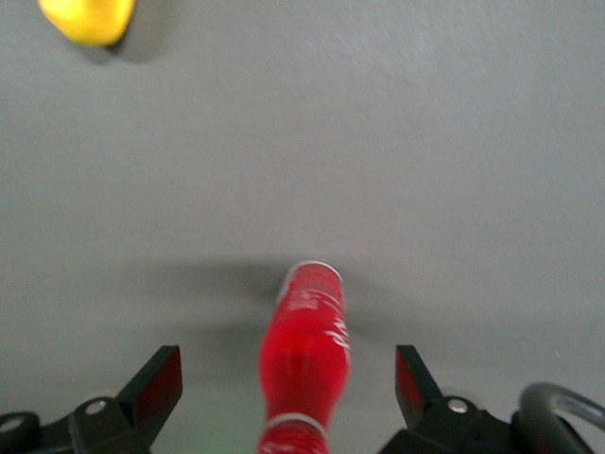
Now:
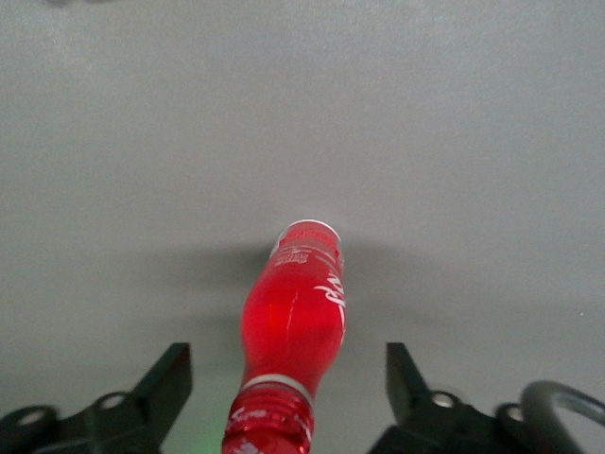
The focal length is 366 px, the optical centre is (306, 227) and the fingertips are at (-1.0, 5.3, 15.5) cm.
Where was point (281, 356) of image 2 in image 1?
[298, 396]
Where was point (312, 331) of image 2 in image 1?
[323, 373]
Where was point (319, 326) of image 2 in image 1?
[330, 369]
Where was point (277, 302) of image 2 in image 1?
[293, 346]
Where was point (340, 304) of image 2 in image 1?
[346, 347]
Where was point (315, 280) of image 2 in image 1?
[324, 325]
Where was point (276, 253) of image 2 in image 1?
[287, 295]
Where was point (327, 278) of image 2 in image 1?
[334, 323]
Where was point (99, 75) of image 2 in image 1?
[129, 123]
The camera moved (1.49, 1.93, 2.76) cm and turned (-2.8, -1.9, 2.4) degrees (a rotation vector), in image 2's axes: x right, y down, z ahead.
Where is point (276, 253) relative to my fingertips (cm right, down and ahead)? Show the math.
In image 1: (287, 295)
Lens distortion: small
With the camera's turn undone = (287, 295) rotated by (2.8, 1.9, -2.4) degrees = (302, 277)
Parallax in x = 302 - 276 = 26 px
Pixels from centre = 302 - 306 = -4 px
Depth = (focal length * move right - pixels from centre * move ahead) / parallax = (366 * 1.49 - (-4) * 2.76) / 26 = (545.34 - (-11.04)) / 26 = 556.38 / 26 = 21.4 cm
Right of the camera = (x - centre x) * depth / focal length = (276 - 306) * 21.4 / 366 = -1.8 cm
Down from the camera = (y - centre y) * depth / focal length = (253 - 227) * 21.4 / 366 = 1.5 cm
Offset = (right, down, depth) - fingertips = (-1.8, 1.5, 21.4) - (-1.0, 5.3, 15.5) = (-0.8, -3.8, 5.9) cm
Between the fingers? no
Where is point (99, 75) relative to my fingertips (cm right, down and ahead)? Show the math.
In image 1: (129, 123)
Lens distortion: small
With the camera's turn undone = (129, 123) rotated by (2.8, 1.9, -2.4) degrees = (137, 112)
Parallax in x = 137 - 99 = 38 px
Pixels from centre = 137 - 306 = -169 px
Depth = (focal length * move right - pixels from centre * move ahead) / parallax = (366 * 1.49 - (-169) * 2.76) / 38 = (545.34 - (-466.44)) / 38 = 1011.78 / 38 = 26.6 cm
Right of the camera ~ -15.3 cm
Down from the camera ~ -11.2 cm
Offset = (right, down, depth) - fingertips = (-15.3, -11.2, 26.6) - (-1.0, 5.3, 15.5) = (-14.3, -16.5, 11.1) cm
Between the fingers? no
